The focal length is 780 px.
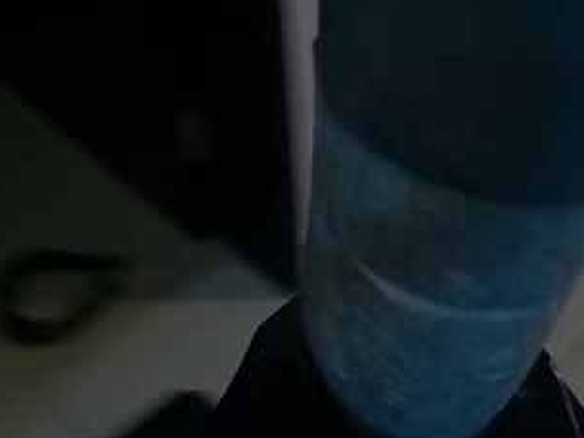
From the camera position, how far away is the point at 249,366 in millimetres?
74

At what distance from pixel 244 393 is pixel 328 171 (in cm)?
2.3

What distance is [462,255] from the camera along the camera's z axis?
0.06 m

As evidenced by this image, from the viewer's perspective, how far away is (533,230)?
5.7 cm

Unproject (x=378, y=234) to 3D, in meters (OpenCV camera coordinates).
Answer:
(0.006, 0.001, 0.059)

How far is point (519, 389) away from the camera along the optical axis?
0.237ft

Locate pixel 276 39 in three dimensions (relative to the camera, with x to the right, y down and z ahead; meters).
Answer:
(-0.020, -0.214, 0.936)

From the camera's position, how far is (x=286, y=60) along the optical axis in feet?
3.15

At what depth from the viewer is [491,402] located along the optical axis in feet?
0.23

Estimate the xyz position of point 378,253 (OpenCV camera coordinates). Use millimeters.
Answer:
(7, 3, 60)

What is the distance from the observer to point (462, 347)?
63 millimetres

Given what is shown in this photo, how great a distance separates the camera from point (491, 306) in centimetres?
6.0

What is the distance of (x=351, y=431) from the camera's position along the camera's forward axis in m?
0.07
